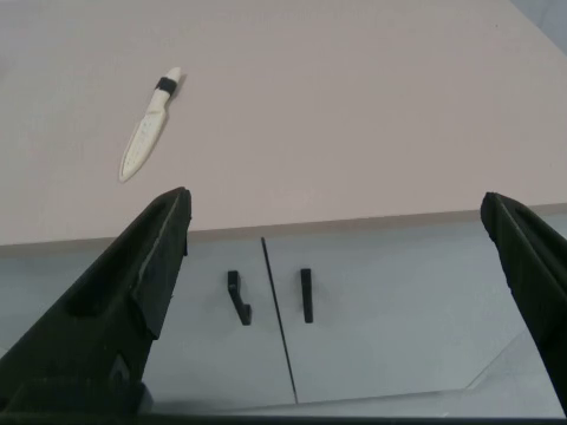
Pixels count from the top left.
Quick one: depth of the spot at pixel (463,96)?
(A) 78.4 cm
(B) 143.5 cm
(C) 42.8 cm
C
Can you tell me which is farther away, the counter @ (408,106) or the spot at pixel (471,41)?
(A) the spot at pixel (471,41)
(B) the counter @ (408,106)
A
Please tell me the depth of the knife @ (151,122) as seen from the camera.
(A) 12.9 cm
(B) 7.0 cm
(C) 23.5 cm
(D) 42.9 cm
D
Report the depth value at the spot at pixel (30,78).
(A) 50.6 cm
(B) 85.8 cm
A
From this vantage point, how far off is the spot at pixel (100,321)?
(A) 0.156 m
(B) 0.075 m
B
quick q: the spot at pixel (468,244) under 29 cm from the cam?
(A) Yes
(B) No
B
